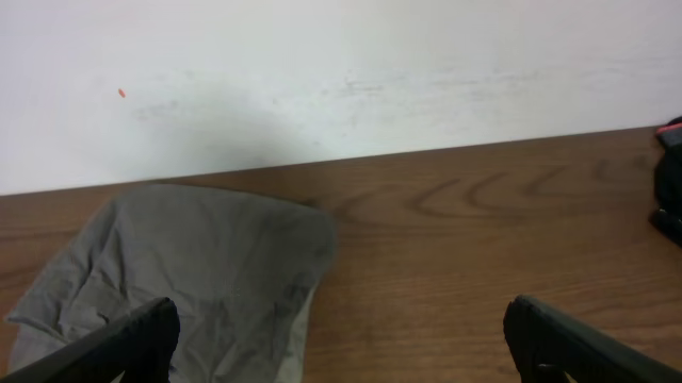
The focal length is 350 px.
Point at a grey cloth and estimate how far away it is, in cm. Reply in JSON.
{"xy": [224, 250], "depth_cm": 40.4}
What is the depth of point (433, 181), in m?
0.56
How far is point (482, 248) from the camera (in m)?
0.50
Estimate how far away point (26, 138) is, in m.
0.45
